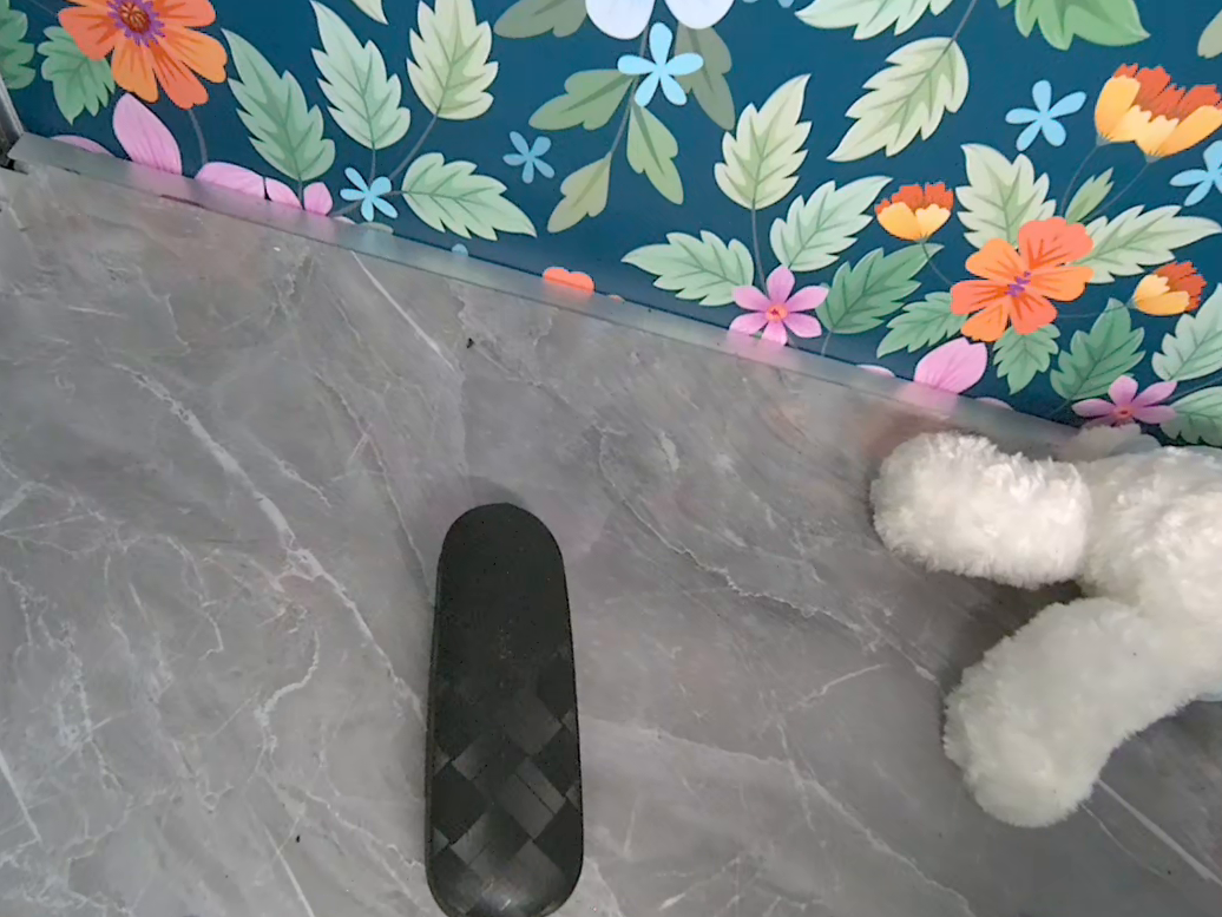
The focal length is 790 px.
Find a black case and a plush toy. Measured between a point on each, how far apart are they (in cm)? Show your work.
Black case: at (504, 720), depth ≈ 31.2 cm
Plush toy: at (1216, 596), depth ≈ 35.2 cm
Difference across the image ≈ 31.4 cm
Depth difference = 35.2 - 31.2 = 4.0 cm
Total distance = sqrt(difference across the image^2 + depth difference^2) = sqrt(31.4^2 + 4.0^2) = 31.7 cm
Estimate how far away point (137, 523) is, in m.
0.35
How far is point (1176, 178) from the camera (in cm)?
39.2
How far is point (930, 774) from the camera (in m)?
0.38
